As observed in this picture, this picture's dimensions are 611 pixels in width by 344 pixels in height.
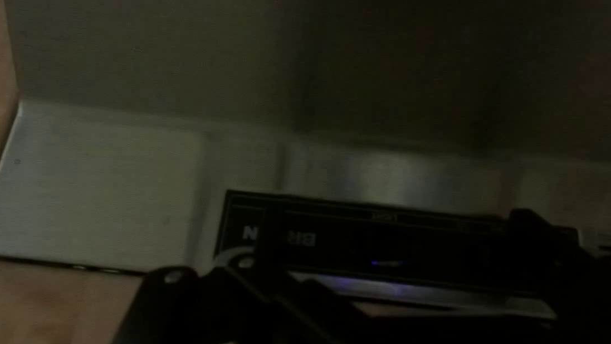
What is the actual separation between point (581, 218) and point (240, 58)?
6.00 inches

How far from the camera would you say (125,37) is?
0.502 ft

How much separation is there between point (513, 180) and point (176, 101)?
14.6 cm

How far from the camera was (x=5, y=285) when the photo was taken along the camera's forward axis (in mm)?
162

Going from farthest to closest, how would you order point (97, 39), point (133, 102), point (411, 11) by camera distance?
point (133, 102)
point (97, 39)
point (411, 11)

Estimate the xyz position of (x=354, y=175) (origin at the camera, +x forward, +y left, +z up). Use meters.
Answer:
(0.173, -0.021, -0.001)

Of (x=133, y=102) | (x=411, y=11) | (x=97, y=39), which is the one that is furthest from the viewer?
(x=133, y=102)

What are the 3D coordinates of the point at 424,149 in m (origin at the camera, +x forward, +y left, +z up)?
(0.175, -0.051, 0.010)

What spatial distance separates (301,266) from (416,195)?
0.056 m

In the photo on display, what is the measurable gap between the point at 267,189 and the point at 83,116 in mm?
86

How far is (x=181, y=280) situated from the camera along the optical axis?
105mm

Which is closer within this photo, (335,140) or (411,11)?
(411,11)

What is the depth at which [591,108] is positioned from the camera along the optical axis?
0.153 m

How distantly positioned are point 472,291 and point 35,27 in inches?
7.54

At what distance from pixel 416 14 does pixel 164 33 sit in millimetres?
88

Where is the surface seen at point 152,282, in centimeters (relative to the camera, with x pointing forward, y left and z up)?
(10.5, 3.9, -2.8)

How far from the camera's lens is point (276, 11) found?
0.139 metres

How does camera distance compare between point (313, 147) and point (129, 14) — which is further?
point (313, 147)

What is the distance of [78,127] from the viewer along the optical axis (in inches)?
7.10

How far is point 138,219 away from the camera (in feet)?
0.551

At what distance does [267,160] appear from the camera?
0.175 m

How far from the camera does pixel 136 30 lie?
15.1cm

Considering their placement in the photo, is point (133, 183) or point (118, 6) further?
point (133, 183)
